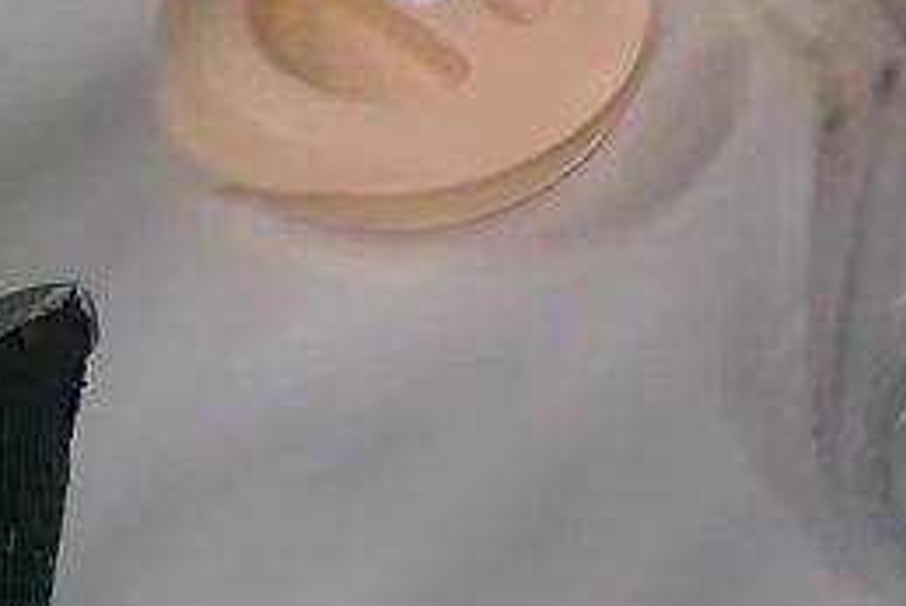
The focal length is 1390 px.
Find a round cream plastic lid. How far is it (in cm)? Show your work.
Location: (400, 29)
Endpoints: (159, 35), (645, 35)
Apparent span = 645 - 159 = 486 px
True span ≈ 12.7 cm
Distance from the camera = focal length * true span / apparent span = 1390 * 12.7 / 486 = 36.3 cm
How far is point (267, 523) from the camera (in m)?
0.30
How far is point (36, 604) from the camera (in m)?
0.09
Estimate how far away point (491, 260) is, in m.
0.33
